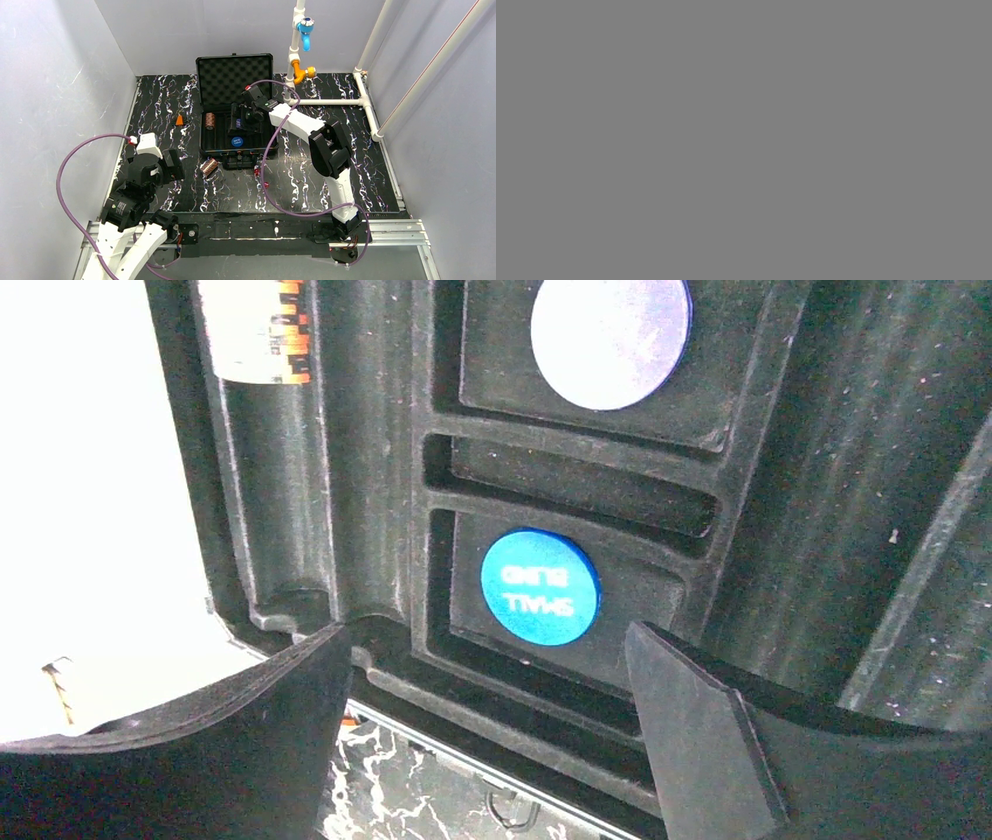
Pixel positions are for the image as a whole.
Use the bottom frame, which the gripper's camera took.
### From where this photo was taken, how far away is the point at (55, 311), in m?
Estimated at 0.295 m.

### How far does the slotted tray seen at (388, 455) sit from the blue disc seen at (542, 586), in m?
I'd say 0.084 m.

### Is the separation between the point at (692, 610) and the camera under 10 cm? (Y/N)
N

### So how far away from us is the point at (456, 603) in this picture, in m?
It's about 0.223 m away.

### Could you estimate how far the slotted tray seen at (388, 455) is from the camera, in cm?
Close to 21.0 cm.

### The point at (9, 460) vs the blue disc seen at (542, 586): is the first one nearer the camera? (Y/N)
N

